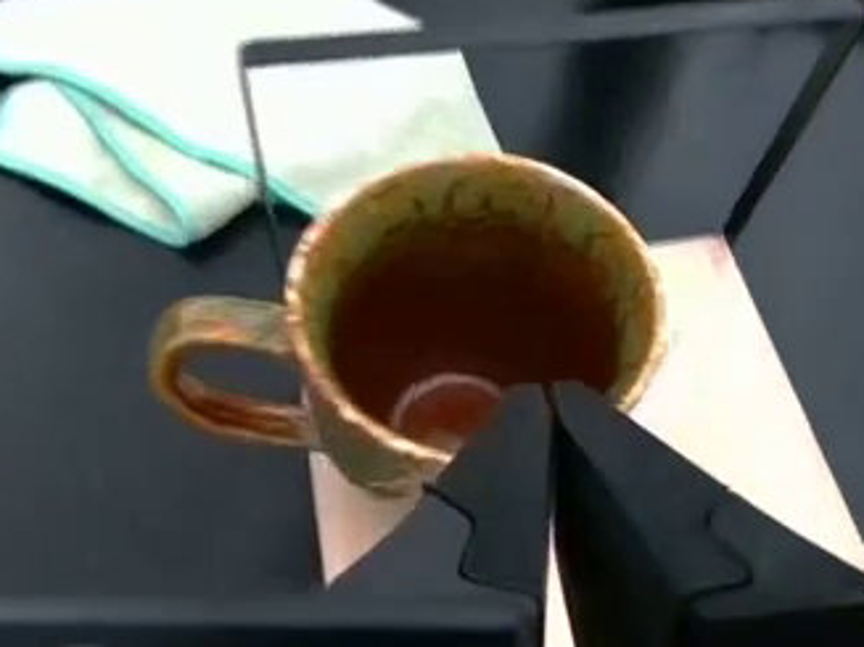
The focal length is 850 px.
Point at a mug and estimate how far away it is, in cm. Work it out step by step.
Position in the image: (471, 278)
Opposite edges: (182, 417), (640, 240)
Size in the image = √((640 − 182)² + (417 − 240)²) = 491 px
Real size ≈ 15.2 cm
Distance from the camera = focal length × real size / size in the image = 850 × 15.2 / 491 = 26.3 cm
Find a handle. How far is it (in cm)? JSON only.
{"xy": [207, 320], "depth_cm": 23.5}
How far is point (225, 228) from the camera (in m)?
0.429
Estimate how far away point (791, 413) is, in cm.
34.4
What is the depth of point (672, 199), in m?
0.432
